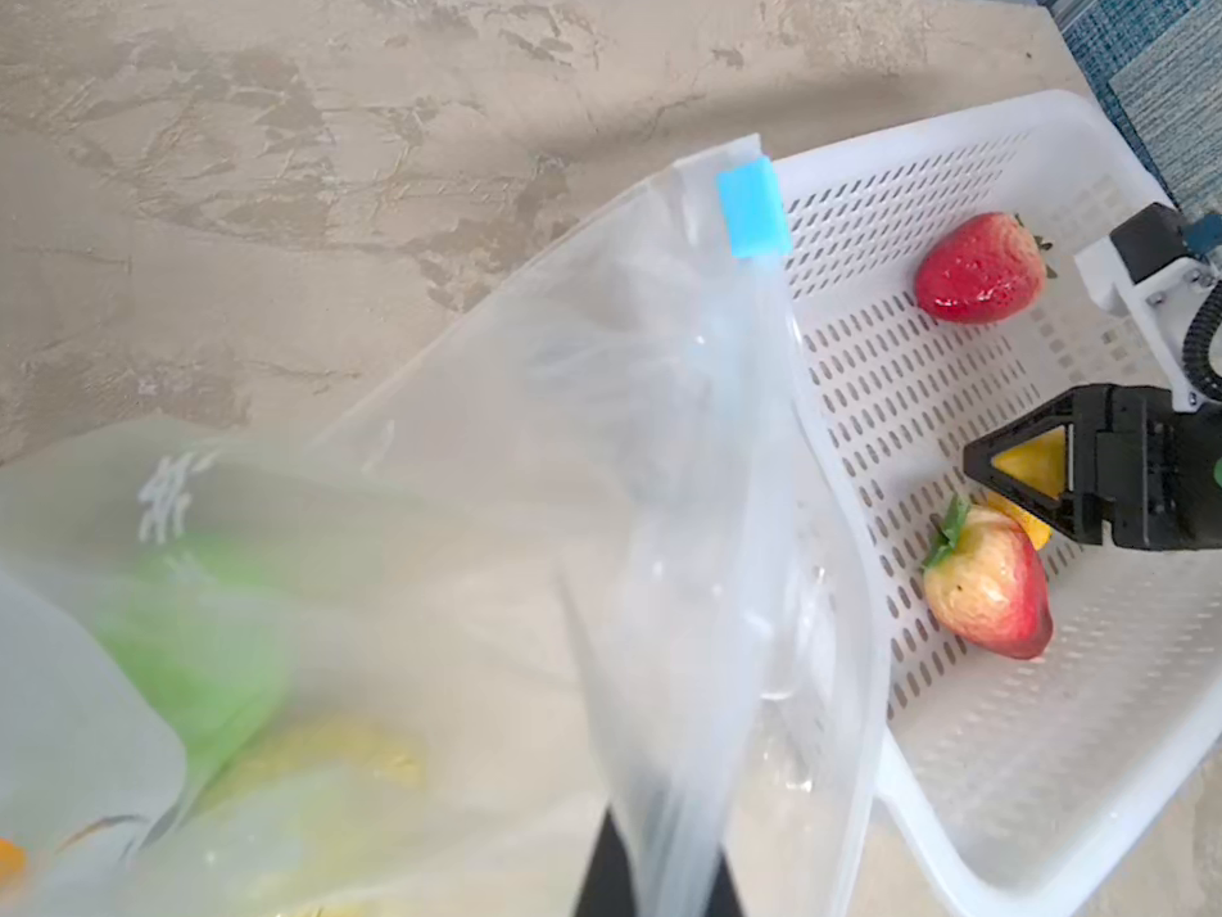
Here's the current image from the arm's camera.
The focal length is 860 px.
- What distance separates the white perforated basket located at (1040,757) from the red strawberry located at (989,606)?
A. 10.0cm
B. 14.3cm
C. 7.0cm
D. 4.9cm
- C.
